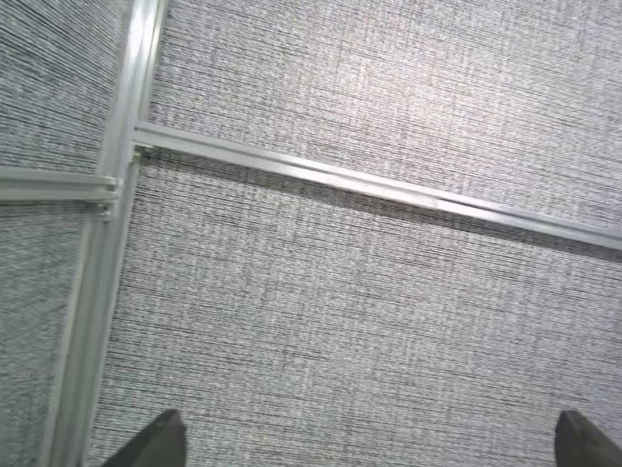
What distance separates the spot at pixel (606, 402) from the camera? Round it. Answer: 66 cm
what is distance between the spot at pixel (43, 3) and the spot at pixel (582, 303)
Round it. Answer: 88 cm
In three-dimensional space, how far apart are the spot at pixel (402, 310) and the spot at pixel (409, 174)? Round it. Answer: 22 cm
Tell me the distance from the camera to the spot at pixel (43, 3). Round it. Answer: 43 cm
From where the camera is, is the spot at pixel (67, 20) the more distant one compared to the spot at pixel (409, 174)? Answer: No
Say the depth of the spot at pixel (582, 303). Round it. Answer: 65 cm
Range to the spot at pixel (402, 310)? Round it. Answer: 66 cm
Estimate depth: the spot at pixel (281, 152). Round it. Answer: 63 cm
